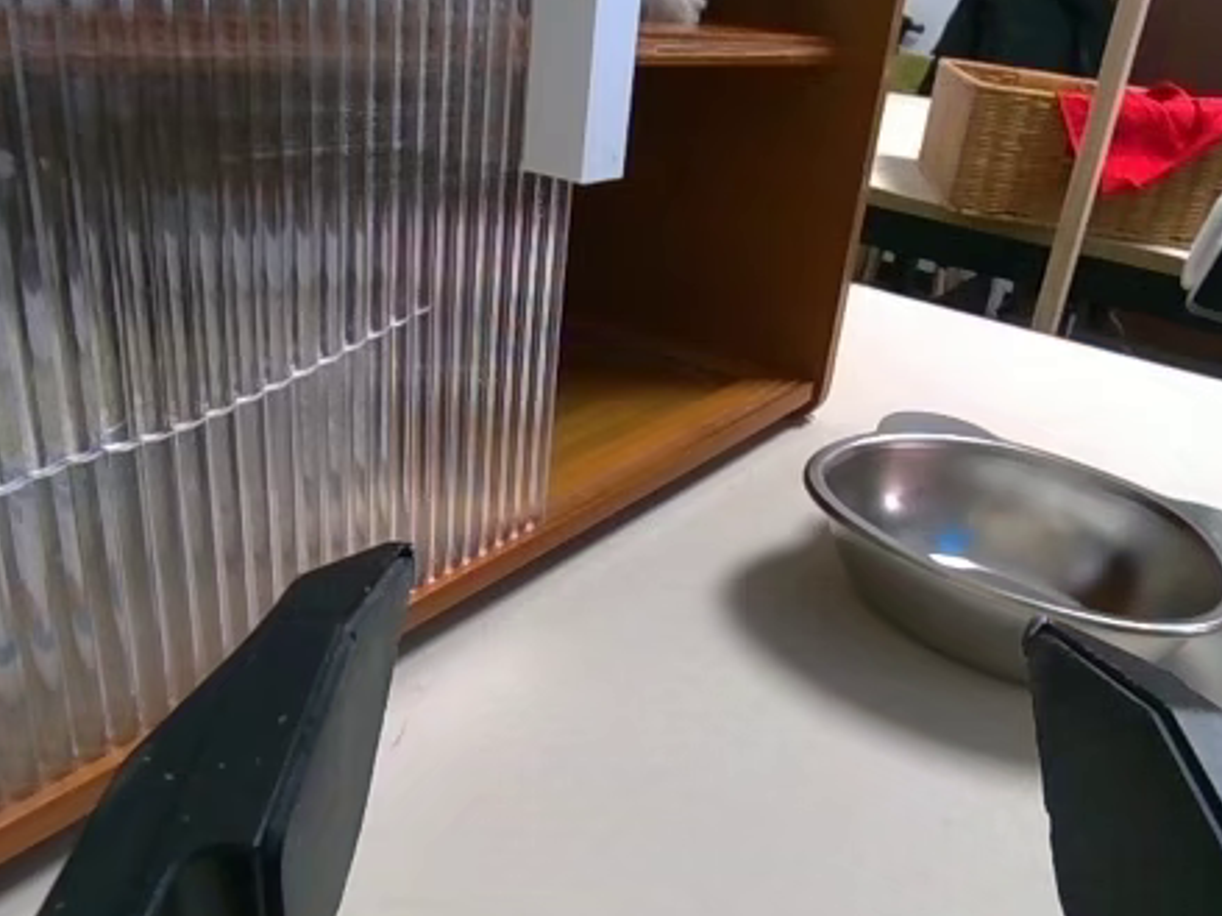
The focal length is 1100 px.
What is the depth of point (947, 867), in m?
0.274
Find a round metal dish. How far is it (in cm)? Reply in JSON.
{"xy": [1020, 522], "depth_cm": 41.1}
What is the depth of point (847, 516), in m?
0.353
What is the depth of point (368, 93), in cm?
24.2
